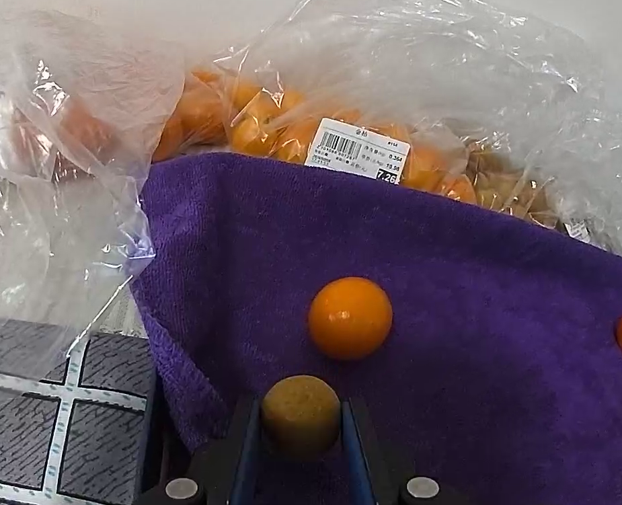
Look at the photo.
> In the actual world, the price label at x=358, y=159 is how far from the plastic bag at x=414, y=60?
Approximately 9.5 cm
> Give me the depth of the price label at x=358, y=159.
Approximately 24.3 cm
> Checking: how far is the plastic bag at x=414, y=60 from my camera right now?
Approximately 26.5 cm
